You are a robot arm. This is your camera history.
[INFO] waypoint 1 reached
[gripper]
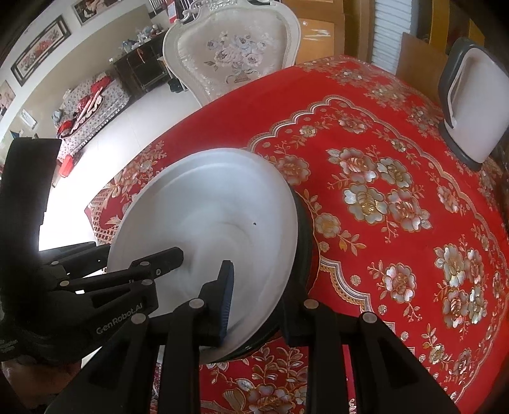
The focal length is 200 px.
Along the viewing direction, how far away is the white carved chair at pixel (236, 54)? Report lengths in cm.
about 52.2 centimeters
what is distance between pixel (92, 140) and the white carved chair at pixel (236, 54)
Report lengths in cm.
about 289.2 centimeters
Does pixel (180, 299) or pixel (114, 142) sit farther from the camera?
pixel (114, 142)
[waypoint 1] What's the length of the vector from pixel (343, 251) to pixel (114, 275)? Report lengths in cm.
about 20.7 centimeters
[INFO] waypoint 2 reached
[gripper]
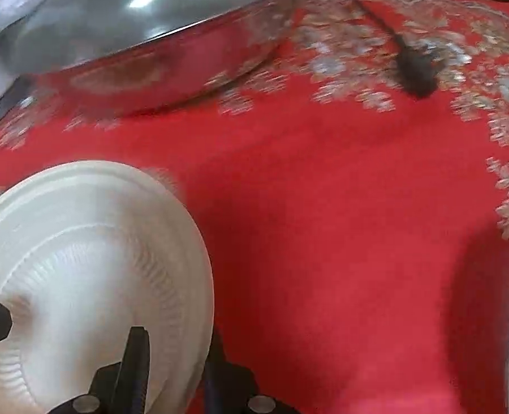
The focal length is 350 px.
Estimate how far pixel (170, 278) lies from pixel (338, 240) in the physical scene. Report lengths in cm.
about 9.0 centimeters
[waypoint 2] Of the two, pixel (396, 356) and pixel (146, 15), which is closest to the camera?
pixel (396, 356)
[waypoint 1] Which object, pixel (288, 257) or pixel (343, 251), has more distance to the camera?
pixel (343, 251)
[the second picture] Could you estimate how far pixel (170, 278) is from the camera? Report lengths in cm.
about 14.8 centimeters
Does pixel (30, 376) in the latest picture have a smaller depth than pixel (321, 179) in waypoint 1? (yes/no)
yes
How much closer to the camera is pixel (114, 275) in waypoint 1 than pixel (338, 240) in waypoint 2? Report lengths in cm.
8.6 centimeters
